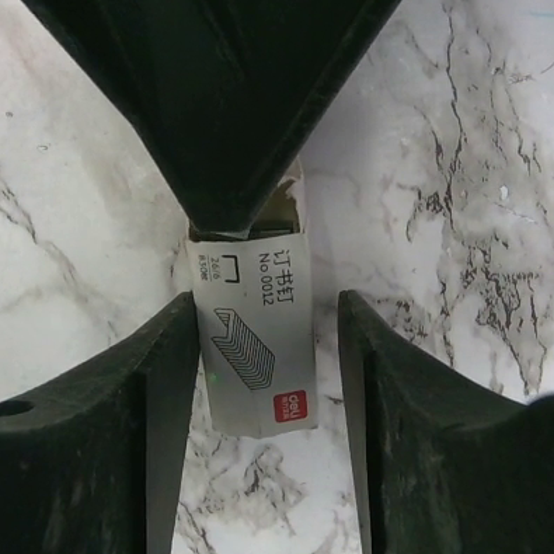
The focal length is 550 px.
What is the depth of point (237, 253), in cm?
12.7
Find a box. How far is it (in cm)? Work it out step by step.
Position in the image: (253, 291)
Edges: (197, 307), (311, 296)
Size in the image = √((311 - 197)² + (307 - 296)²) = 115 px
Real size ≈ 2.8 cm
Depth = focal length × real size / size in the image = 550 × 2.8 / 115 = 13.4 cm
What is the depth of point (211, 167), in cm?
10.0
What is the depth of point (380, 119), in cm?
13.8
